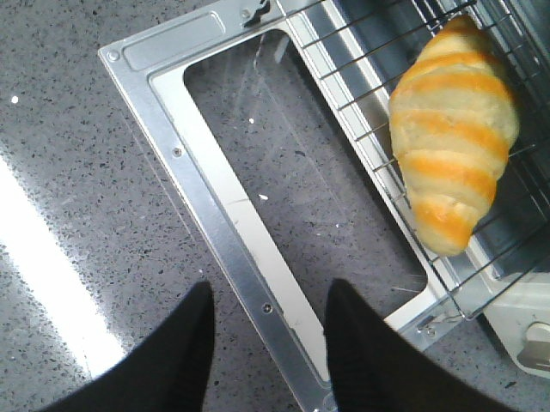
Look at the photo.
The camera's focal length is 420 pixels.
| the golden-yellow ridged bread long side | 0.114 m |
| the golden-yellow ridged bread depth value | 0.238 m |
